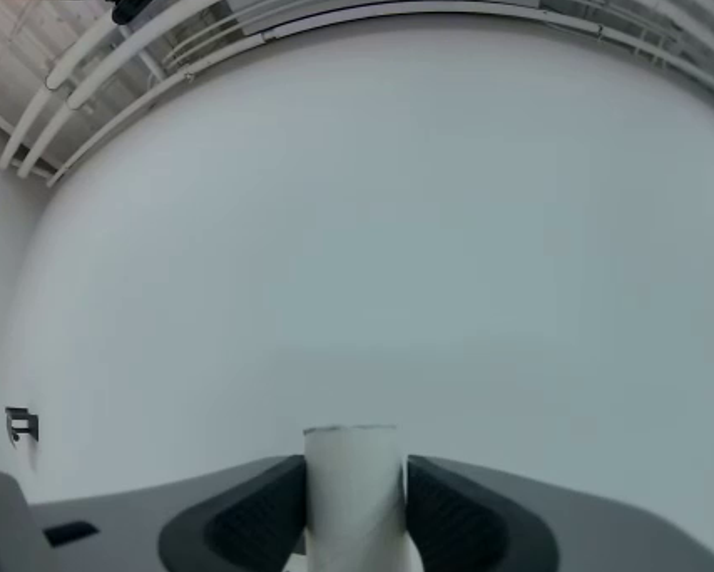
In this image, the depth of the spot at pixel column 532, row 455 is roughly 23.0 centimeters.
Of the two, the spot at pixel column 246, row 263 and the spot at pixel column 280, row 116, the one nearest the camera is the spot at pixel column 246, row 263.
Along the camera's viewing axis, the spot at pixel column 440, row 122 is 46.7 centimeters out.
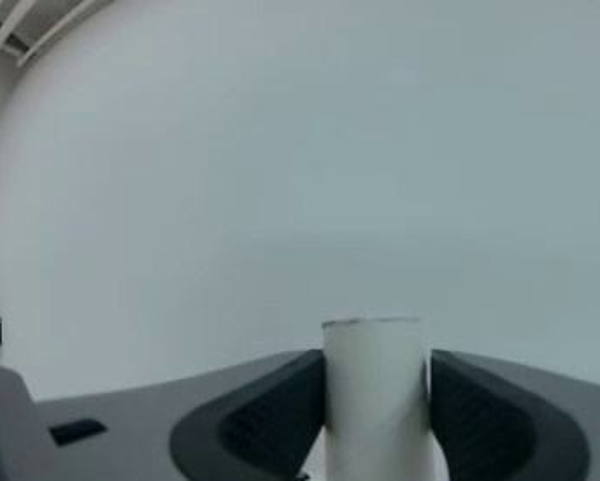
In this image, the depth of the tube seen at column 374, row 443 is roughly 8.7 centimeters.
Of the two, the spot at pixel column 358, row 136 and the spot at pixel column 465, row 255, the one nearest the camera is the spot at pixel column 465, row 255.
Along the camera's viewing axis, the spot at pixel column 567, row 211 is 23.5 centimeters out.
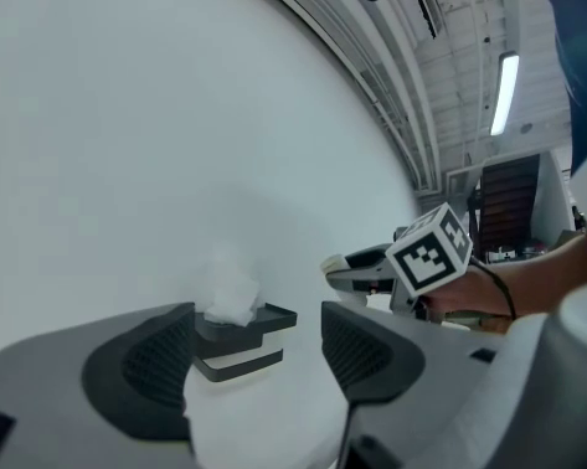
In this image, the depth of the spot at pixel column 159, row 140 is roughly 22.8 centimeters.
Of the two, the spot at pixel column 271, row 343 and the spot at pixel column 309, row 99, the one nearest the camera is the spot at pixel column 271, row 343.
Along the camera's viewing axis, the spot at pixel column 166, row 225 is 24.0 centimeters out.
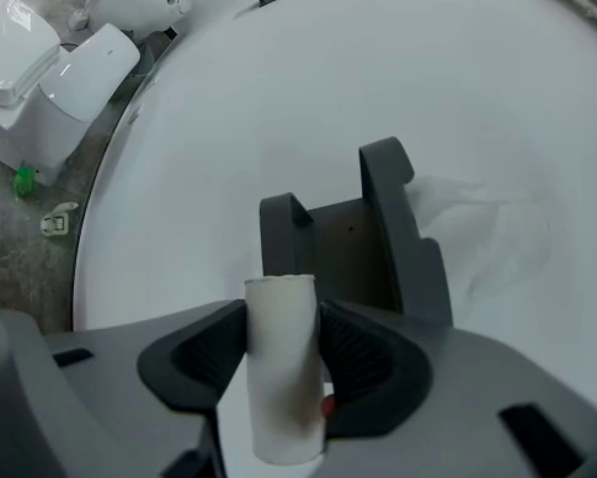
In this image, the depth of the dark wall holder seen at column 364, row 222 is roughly 16.6 centimeters.
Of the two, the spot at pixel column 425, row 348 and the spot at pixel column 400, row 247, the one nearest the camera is the spot at pixel column 425, row 348.
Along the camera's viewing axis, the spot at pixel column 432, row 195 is 14.7 centimeters out.
